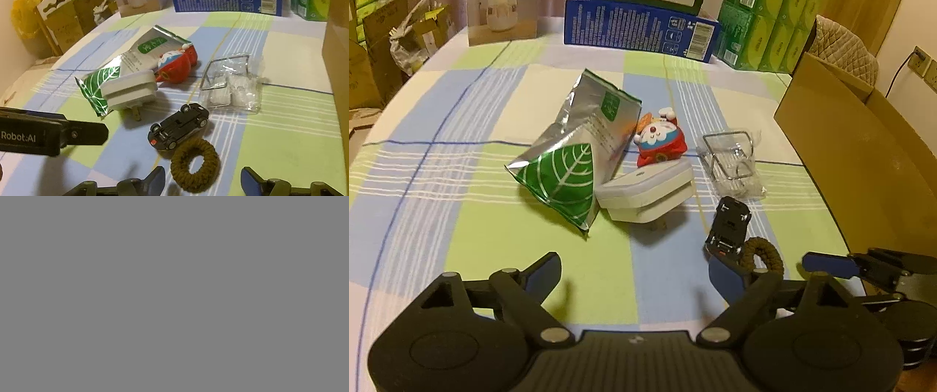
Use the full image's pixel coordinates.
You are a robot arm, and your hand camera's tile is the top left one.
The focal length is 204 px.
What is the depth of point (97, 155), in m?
0.212
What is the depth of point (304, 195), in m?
0.082
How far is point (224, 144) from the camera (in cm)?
20.5
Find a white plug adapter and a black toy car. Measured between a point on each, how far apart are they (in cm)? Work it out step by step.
White plug adapter: pixel (129, 94), depth ≈ 20.8 cm
Black toy car: pixel (179, 126), depth ≈ 20.1 cm
Gap in the image plane ≈ 6.6 cm
Depth gap = 20.8 - 20.1 = 0.7 cm
Distance = sqrt(gap in the image plane^2 + depth gap^2) = sqrt(6.6^2 + 0.7^2) = 6.6 cm
